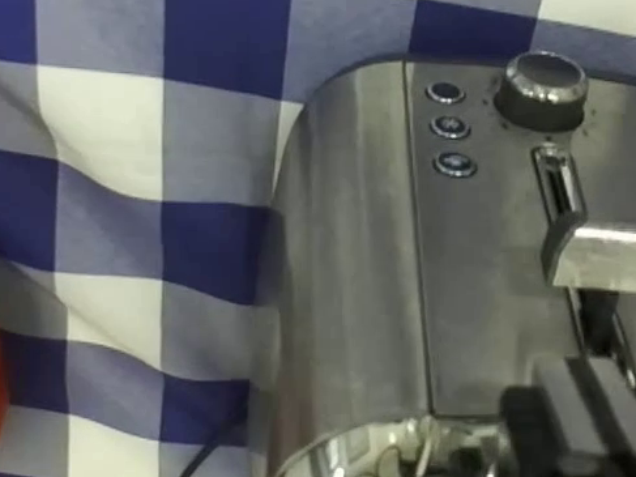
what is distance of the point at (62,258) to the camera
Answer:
372 millimetres, roughly.
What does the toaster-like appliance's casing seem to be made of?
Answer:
It seems to be made of brushed metal, likely stainless steel.
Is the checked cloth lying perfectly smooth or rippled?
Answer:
The checked cloth is rippled, with soft folds in it.
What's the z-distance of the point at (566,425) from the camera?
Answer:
Estimated at 140 millimetres.
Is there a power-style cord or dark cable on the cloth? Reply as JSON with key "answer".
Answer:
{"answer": "yes"}
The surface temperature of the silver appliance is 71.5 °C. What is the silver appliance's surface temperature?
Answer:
71.5 °C
